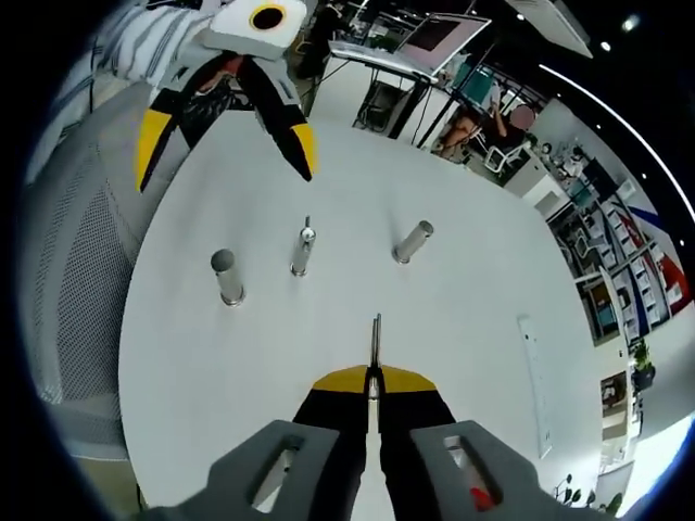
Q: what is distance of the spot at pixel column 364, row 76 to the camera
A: approx. 53.2 inches
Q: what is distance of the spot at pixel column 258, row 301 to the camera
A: approx. 8.1 inches
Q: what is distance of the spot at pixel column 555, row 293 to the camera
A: approx. 18.5 inches
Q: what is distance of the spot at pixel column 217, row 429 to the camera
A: approx. 5.1 inches
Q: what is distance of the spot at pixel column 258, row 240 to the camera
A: approx. 9.4 inches
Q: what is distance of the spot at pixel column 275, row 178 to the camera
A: approx. 11.5 inches
